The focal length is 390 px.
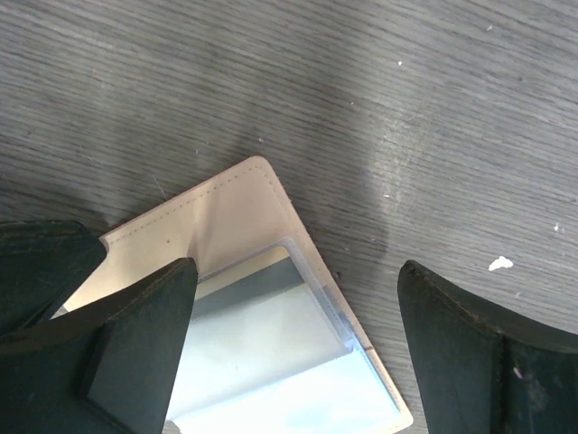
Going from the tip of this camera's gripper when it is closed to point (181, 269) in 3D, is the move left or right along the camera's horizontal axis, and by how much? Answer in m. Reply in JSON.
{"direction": "left", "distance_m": 0.038}

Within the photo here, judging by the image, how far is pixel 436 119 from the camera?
14.3cm

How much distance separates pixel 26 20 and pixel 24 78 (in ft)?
0.059

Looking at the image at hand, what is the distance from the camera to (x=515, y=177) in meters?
0.153

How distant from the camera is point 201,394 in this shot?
0.176m

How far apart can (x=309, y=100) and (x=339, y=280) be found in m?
0.075

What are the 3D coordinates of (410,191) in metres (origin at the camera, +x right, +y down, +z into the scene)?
(0.048, -0.010, 0.153)

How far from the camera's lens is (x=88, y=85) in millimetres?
135

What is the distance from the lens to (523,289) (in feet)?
0.566

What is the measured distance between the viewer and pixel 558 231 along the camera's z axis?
0.162m

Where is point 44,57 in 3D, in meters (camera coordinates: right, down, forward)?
(-0.080, -0.053, 0.131)

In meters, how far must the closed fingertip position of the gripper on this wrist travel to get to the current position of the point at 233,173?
0.043

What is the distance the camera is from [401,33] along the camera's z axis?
5.18 inches

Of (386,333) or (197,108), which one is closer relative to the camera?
(197,108)

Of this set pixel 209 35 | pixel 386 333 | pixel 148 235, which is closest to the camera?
pixel 209 35

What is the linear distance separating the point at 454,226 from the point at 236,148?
9.4 cm

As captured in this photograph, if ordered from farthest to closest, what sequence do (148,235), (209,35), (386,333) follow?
(386,333)
(148,235)
(209,35)

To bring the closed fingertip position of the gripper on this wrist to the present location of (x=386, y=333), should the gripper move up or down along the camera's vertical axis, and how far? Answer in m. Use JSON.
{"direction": "down", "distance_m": 0.034}

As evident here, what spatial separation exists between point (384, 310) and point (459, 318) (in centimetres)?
8.5

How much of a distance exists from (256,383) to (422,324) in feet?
0.296

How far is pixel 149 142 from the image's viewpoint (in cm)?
14.2

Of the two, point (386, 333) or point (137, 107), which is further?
point (386, 333)

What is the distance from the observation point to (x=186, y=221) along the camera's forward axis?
151 millimetres

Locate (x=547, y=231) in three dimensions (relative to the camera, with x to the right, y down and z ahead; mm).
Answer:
(111, 6, 162)

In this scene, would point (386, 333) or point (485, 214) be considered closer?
point (485, 214)

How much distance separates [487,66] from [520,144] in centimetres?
3.4

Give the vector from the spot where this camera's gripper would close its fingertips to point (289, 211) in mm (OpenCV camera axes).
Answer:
(-2, -22, 3)
